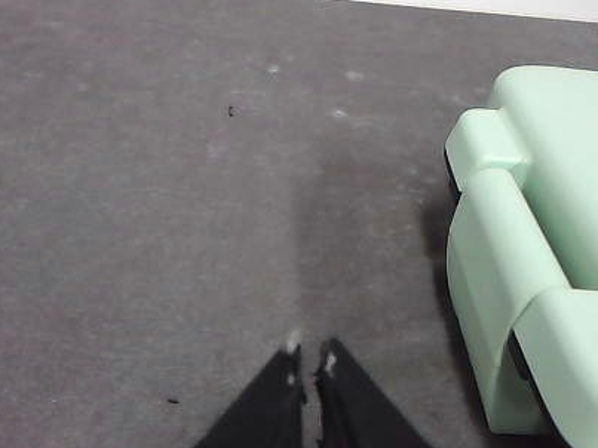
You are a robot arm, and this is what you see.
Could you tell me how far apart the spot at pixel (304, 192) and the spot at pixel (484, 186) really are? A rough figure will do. ~133 millimeters
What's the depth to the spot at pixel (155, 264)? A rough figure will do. ~316 millimeters
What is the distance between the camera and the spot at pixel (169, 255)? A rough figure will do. ~324 millimeters
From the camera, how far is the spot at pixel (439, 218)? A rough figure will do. ~372 millimeters
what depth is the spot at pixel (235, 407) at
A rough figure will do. ~96 millimeters
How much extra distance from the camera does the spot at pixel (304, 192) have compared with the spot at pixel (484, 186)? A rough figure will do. ~113 millimeters
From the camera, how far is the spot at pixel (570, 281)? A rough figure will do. ~227 millimeters
